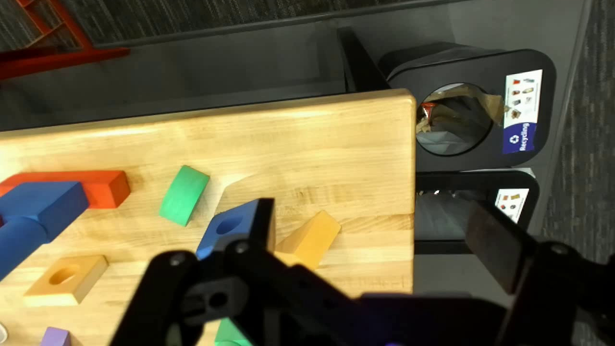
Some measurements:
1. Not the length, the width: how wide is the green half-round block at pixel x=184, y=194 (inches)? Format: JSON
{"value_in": 1.5}
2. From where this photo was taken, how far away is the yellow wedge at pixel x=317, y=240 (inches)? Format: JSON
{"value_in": 18.0}
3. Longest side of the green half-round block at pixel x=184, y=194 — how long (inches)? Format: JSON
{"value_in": 2.8}
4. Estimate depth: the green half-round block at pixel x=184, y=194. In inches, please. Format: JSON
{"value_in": 16.9}
